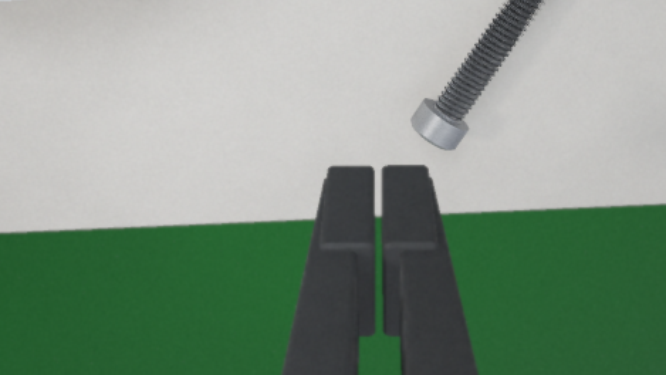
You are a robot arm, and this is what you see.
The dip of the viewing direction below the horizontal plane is 53 deg.
